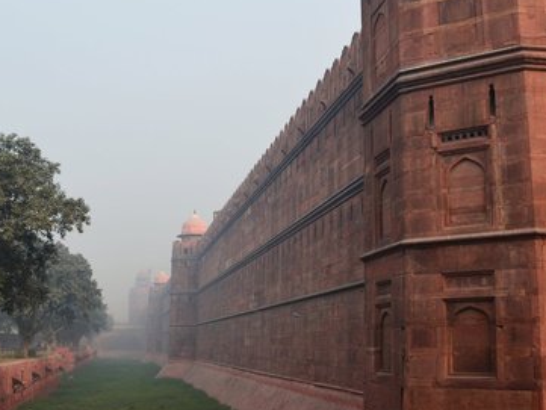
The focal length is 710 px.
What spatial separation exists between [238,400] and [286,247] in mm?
9260

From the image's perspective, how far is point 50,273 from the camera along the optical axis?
63644mm

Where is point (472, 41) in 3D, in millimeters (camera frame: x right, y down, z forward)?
(3413, -2811, 12888)

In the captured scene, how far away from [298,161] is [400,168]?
664 inches

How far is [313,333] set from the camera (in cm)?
2540

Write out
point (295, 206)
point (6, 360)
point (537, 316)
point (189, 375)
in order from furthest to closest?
point (189, 375) → point (6, 360) → point (295, 206) → point (537, 316)

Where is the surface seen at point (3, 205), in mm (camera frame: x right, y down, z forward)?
(-10456, -11, 26846)

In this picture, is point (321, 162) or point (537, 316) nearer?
point (537, 316)

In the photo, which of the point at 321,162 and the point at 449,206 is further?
the point at 321,162

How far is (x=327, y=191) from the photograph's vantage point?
25.1m

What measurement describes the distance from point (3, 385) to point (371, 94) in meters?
24.4

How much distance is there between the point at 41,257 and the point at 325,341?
13435 mm

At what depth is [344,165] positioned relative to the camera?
23.0 m

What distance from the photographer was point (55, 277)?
2516 inches

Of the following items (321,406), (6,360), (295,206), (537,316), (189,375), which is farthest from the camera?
(189,375)

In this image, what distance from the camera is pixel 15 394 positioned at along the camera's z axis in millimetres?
35591

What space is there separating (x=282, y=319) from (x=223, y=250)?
2143 centimetres

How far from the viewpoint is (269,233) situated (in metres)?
35.5

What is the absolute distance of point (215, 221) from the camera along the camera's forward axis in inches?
2189

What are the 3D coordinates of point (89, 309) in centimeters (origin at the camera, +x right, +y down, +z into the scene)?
(-1817, 1038, 6923)

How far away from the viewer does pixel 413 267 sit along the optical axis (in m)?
12.7

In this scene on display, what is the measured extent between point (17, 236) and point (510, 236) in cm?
2112
